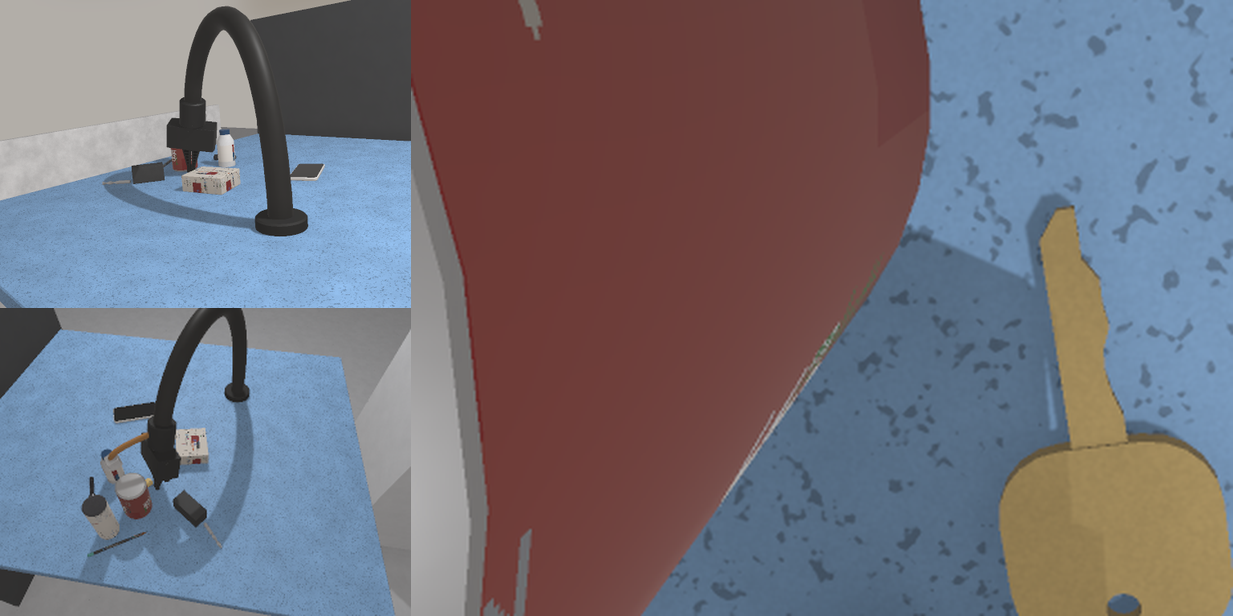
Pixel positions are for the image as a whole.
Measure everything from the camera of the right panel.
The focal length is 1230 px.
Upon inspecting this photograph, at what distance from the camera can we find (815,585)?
0.490 ft

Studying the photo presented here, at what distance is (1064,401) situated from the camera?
0.135m

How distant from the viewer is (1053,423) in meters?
0.138

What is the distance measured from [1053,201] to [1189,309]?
19mm

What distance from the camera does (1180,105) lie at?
127 mm

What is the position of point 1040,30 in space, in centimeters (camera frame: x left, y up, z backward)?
(-2.3, 2.9, -12.8)

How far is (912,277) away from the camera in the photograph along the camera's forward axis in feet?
0.451

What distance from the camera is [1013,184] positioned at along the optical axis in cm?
13.3

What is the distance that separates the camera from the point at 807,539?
5.83 inches

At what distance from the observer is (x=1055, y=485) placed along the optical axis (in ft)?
0.449

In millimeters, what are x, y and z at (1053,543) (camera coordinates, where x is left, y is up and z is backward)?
(-26, -27, -139)

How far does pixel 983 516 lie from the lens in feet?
0.468

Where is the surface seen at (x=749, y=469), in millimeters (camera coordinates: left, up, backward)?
(9, -19, -147)
